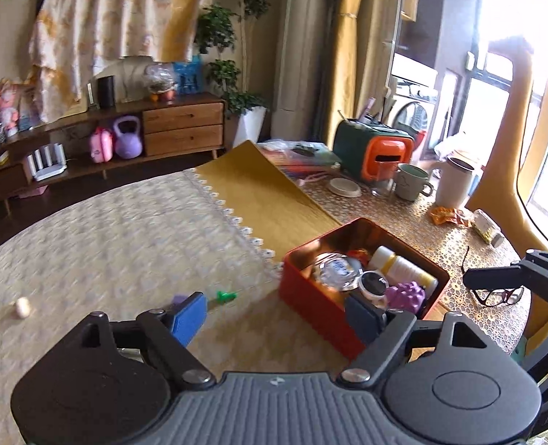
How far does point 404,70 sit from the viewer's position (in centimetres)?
157.6

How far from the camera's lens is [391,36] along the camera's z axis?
1279 mm

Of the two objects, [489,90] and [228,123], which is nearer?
[228,123]

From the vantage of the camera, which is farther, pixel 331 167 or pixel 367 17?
pixel 367 17

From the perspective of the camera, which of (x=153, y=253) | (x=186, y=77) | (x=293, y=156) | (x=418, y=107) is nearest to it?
(x=153, y=253)

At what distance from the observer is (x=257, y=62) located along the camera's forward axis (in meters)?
1.637

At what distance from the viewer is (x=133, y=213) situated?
19.06 inches

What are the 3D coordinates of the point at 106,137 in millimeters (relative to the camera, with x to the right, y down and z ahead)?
(-999, -513, 1341)

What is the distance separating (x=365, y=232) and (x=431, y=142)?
98.66 inches

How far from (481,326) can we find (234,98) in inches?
66.50

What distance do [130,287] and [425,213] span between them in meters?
0.643

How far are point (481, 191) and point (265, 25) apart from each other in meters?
1.635

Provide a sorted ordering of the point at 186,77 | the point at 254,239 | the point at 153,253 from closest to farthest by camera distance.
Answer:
the point at 153,253 → the point at 254,239 → the point at 186,77

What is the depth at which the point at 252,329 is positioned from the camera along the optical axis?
312mm

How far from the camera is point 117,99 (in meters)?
1.499

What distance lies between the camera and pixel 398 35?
127.7cm

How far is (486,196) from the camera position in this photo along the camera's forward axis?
0.859 meters

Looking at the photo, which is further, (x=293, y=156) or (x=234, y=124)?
(x=234, y=124)

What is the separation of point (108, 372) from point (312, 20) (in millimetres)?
1892

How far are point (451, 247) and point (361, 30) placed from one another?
1556 mm

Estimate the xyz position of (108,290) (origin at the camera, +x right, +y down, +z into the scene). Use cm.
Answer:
(-23.8, 9.6, 32.8)

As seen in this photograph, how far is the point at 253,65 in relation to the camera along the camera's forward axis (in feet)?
5.378

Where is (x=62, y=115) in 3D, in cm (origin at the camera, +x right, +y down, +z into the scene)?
(-136.1, -70.3, 124.5)
